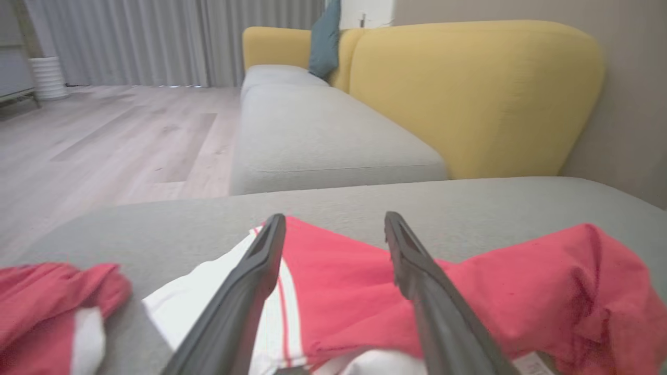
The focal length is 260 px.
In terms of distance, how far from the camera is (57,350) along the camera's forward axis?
15.2 centimetres

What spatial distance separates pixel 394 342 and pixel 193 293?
0.601ft

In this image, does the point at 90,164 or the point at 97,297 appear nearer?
the point at 97,297

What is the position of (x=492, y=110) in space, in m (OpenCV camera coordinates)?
(0.382, -0.213, 0.600)

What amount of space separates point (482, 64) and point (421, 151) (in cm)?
25.0

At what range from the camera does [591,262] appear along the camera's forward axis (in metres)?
0.173

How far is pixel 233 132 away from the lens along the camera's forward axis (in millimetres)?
1779

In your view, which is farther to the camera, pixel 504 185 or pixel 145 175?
pixel 145 175

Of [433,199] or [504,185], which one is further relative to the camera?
[504,185]

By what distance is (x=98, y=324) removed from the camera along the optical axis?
177mm

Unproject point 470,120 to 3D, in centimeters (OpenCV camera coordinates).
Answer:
(35.8, -20.6, 65.9)

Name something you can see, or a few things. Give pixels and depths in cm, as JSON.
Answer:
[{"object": "garment", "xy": [339, 275], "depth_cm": 23.9}]

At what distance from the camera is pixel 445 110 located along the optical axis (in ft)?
2.430

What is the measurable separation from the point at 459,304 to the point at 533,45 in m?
0.711

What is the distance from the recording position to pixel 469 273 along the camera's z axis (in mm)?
180

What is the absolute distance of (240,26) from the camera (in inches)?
118.91

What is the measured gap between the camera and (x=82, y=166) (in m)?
1.204

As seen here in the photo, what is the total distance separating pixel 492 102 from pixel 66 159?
73.60 inches
